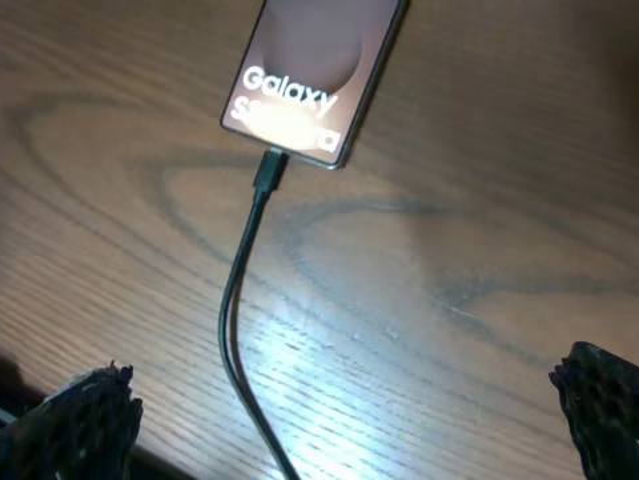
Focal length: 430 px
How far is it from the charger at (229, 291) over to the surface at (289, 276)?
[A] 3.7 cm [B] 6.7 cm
A
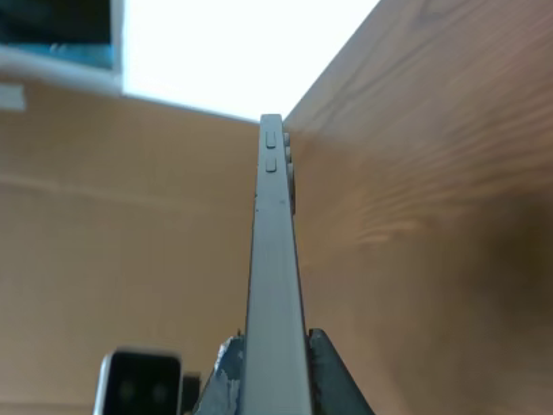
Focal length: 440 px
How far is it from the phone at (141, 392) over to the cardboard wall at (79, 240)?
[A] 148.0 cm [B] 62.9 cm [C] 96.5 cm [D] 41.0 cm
B
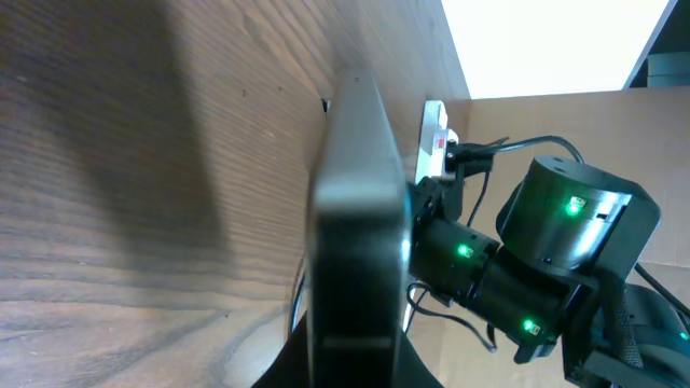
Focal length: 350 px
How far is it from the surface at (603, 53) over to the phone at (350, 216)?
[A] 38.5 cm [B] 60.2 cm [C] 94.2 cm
C
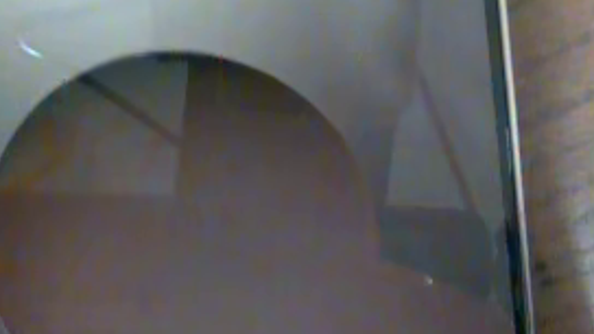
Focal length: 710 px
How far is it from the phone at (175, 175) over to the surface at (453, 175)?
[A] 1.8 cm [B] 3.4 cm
B
